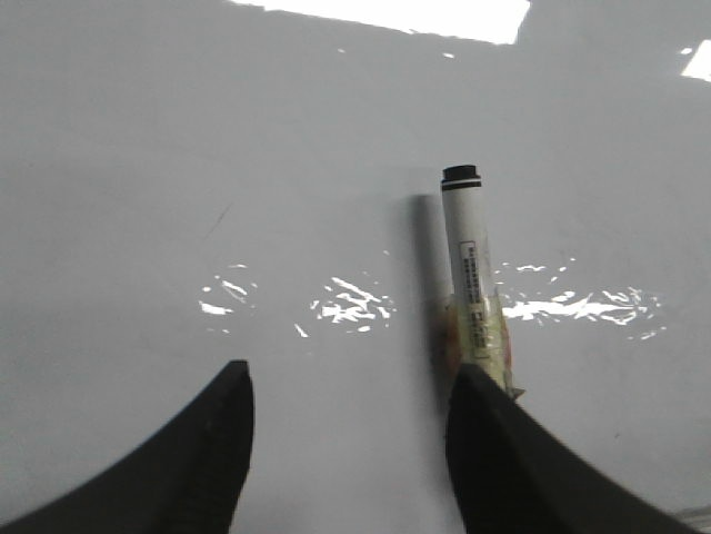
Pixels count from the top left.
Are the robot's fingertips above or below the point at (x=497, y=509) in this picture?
Above.
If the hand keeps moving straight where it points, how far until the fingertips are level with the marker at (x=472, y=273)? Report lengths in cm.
~9.6 cm.
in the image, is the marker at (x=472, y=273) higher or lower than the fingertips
Higher.
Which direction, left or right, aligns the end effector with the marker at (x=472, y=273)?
Right.
